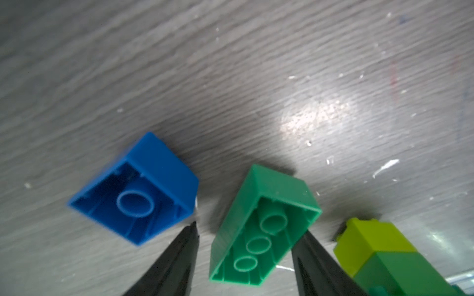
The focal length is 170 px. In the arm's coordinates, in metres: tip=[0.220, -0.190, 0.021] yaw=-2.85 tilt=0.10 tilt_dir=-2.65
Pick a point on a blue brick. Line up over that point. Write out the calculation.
Blue brick: at (138, 190)
Where the gripper would land: (241, 236)
Gap right in the picture ≈ -0.038 m
Gap up in the picture ≈ 0.047 m
Picture right, in the arm's axes = (cos(yaw), sin(yaw)) = (cos(-2.85), sin(-2.85)) = (-0.958, -0.287)
Picture up, in the arm's axes = (-sin(yaw), cos(yaw)) = (0.287, -0.958)
Move = gap right × picture right + gap up × picture up = -0.038 × (-0.958, -0.287) + 0.047 × (0.287, -0.958) = (0.050, -0.034) m
Target = tip + move = (0.220, -0.190) + (0.050, -0.034) = (0.270, -0.224) m
Length of the move = √(0.050² + (-0.034)²) = 0.060 m
Lined up before the move (within 0.02 m)? 0.060 ≥ 0.02, so no
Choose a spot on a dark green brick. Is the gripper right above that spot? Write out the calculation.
Dark green brick: at (262, 231)
Where the gripper would land: (241, 236)
Gap right in the picture ≈ 0.009 m
Gap up in the picture ≈ 0.018 m
Picture right, in the arm's axes = (cos(yaw), sin(yaw)) = (cos(-2.85), sin(-2.85)) = (-0.958, -0.287)
Picture up, in the arm's axes = (-sin(yaw), cos(yaw)) = (0.287, -0.958)
Move = gap right × picture right + gap up × picture up = 0.009 × (-0.958, -0.287) + 0.018 × (0.287, -0.958) = (-0.003, -0.020) m
Target = tip + move = (0.220, -0.190) + (-0.003, -0.020) = (0.217, -0.210) m
Length of the move = √((-0.003)² + (-0.020)²) = 0.02022 m
Lined up (within 0.02 m)? 0.02022 ≥ 0.02, so no
